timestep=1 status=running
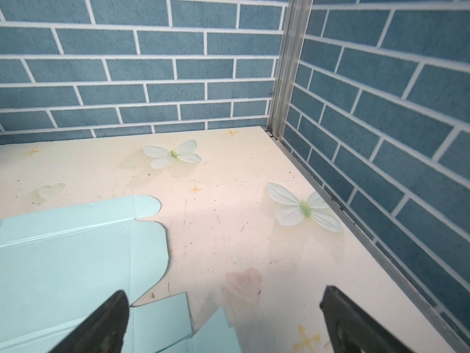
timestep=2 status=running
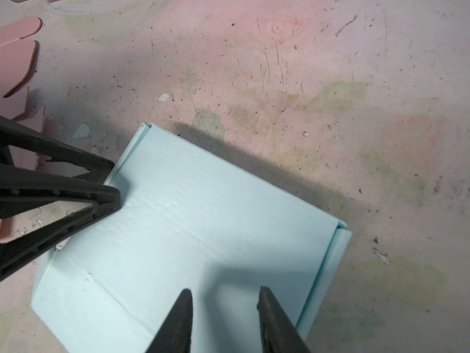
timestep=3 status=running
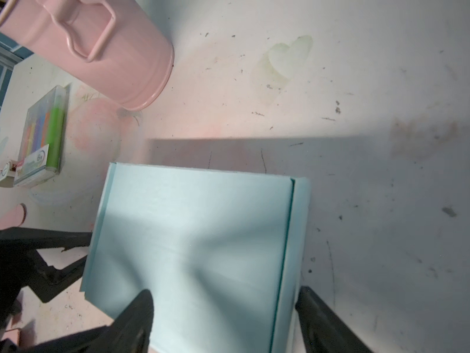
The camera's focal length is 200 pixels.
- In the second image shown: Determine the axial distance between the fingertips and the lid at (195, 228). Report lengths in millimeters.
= 35
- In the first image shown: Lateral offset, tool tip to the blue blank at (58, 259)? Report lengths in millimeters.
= left by 174
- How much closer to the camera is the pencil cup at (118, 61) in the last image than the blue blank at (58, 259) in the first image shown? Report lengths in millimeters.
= 33
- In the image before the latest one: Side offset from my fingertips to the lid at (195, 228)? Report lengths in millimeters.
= left by 15
